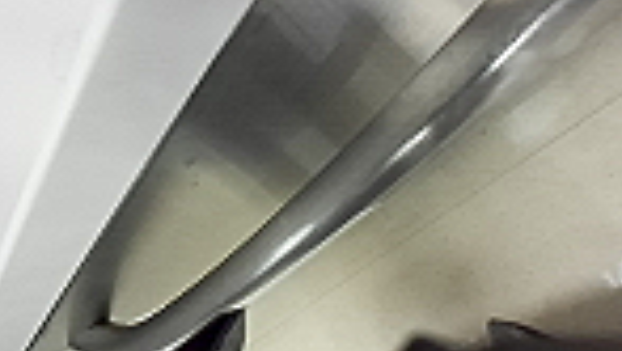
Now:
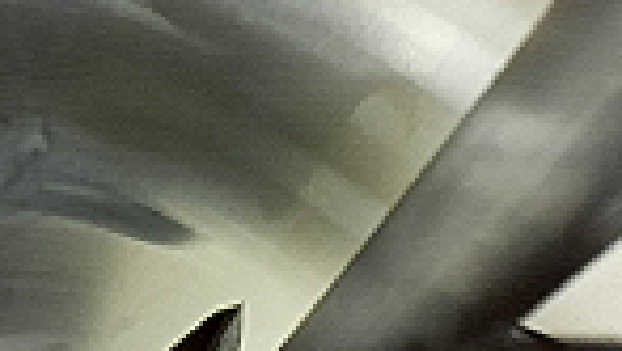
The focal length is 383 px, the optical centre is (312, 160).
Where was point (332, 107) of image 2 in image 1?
[403, 75]
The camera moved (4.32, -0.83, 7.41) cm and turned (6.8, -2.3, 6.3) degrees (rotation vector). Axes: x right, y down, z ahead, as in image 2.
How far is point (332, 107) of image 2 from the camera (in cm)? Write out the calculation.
Match in image 1: (403, 75)
Lens distortion: small
Corrected for the turn = (403, 75) rotated by (-6.8, 2.3, -6.3) degrees = (410, 111)
Parallax in x = 410 − 332 = 78 px
Pixels from centre = 410 − 312 = 98 px
Depth = (focal length × move right − pixels from centre × move ahead) / parallax = (383 × 4.32 − 98 × 7.41) / 78 = (1654.56 − 726.18) / 78 = 928.38 / 78 = 11.9 cm
